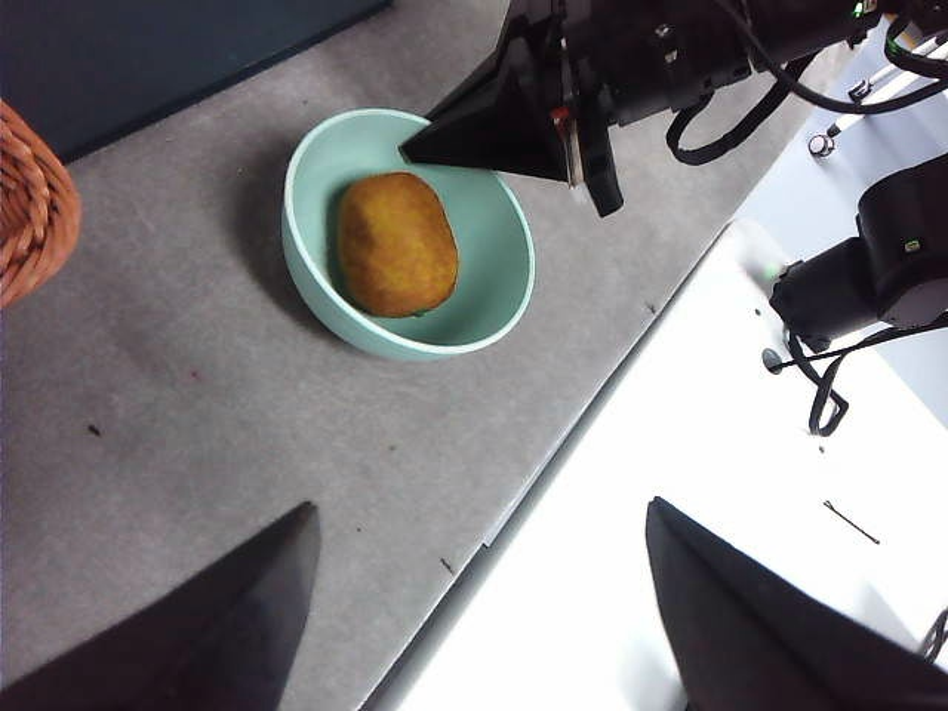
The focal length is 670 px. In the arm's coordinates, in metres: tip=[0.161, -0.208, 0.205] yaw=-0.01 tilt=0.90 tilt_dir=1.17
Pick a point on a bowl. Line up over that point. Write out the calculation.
Bowl: at (314, 283)
Spot straight below the gripper: (289, 611)
Offset right in the picture ≈ -0.017 m (as if seen from straight overhead; perspective puts the point's pixel right of the landing spot)
Offset up in the picture ≈ 0.116 m
Picture right, in the arm's axes = (cos(yaw), sin(yaw)) = (cos(-0.01), sin(-0.01)) = (1.000, -0.010)
Picture up, in the arm's axes = (-sin(yaw), cos(yaw)) = (0.010, 1.000)
Move = offset right × picture right + offset up × picture up = -0.017 × (1.000, -0.010) + 0.116 × (0.010, 1.000) = (-0.016, 0.116) m
Target = tip + move = (0.161, -0.208) + (-0.016, 0.116) = (0.145, -0.092) m
Length of the move = √((-0.016)² + 0.116²) = 0.117 m
Lined up to begin with (within 0.02 m)? 0.117 ≥ 0.02, so no
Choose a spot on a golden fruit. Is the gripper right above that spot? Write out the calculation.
Golden fruit: at (396, 245)
Spot straight below the gripper: (289, 611)
Offset right in the picture ≈ 0.017 m
Offset up in the picture ≈ 0.149 m
Picture right, in the arm's axes = (cos(yaw), sin(yaw)) = (cos(-0.01), sin(-0.01)) = (1.000, -0.010)
Picture up, in the arm's axes = (-sin(yaw), cos(yaw)) = (0.010, 1.000)
Move = offset right × picture right + offset up × picture up = 0.017 × (1.000, -0.010) + 0.149 × (0.010, 1.000) = (0.018, 0.149) m
Target = tip + move = (0.161, -0.208) + (0.018, 0.149) = (0.179, -0.059) m
Length of the move = √(0.018² + 0.149²) = 0.150 m
Lined up (within 0.02 m)? 0.150 ≥ 0.02, so no
